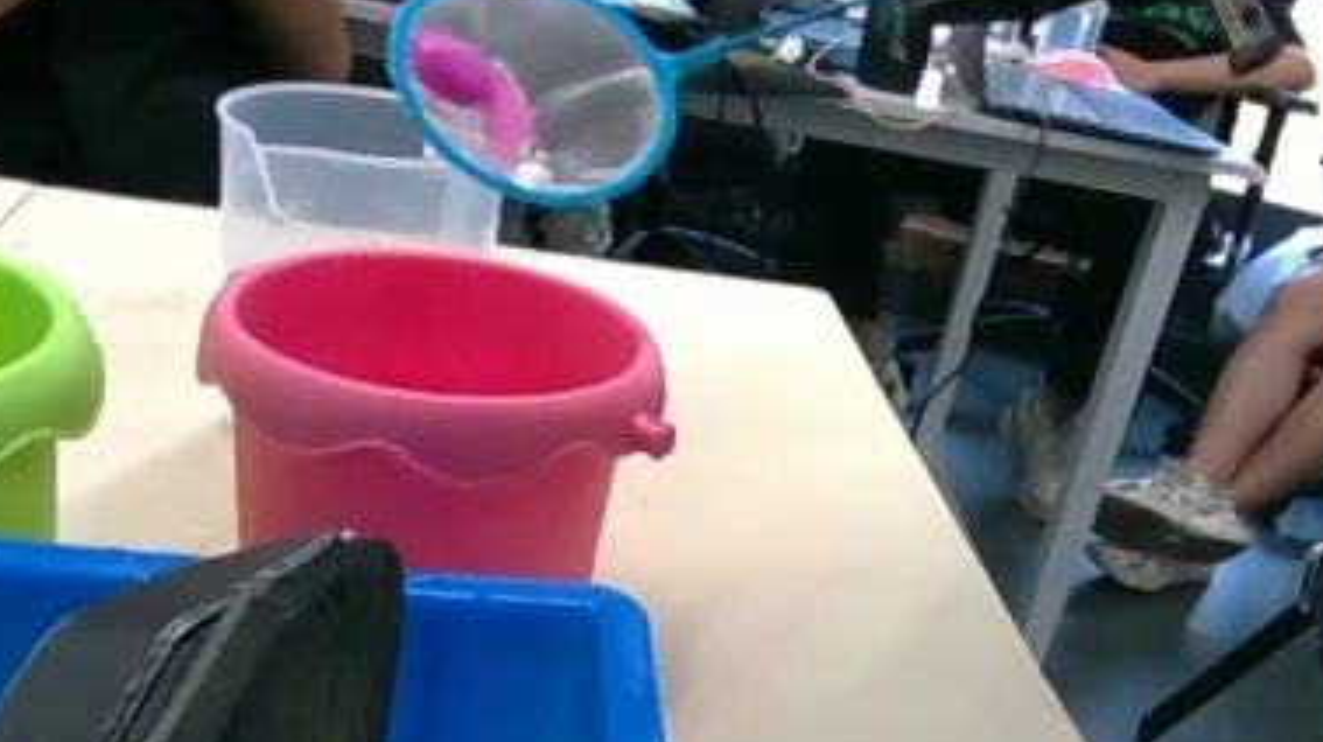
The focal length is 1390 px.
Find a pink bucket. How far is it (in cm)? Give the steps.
Position in the image: (432, 404)
Edge pixels: (200, 376), (671, 443)
Apparent span = √((671 - 200)² + (443 - 376)²) = 476 px
True span ≈ 11.9 cm
Distance from the camera = focal length × true span / apparent span = 1390 × 11.9 / 476 = 34.8 cm
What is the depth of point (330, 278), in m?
0.392
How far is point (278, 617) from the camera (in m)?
0.076
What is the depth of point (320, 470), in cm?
34.4
